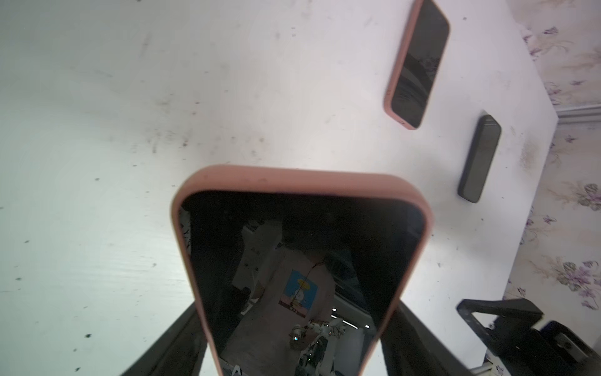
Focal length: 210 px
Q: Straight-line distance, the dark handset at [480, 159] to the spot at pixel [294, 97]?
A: About 15.8in, straight-line.
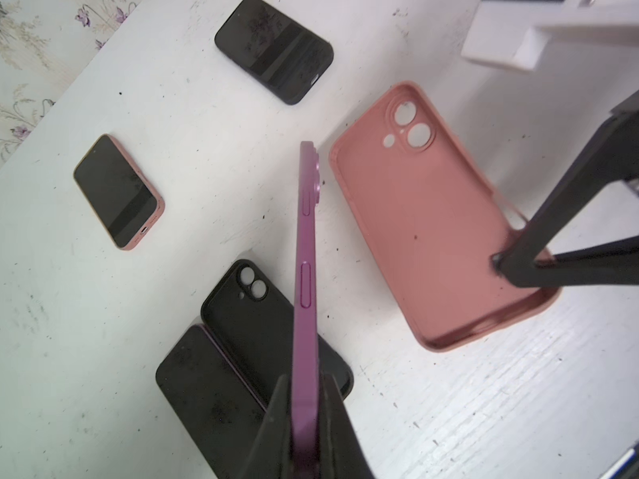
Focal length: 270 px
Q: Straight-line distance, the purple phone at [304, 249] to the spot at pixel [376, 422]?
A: About 7.3in, straight-line.
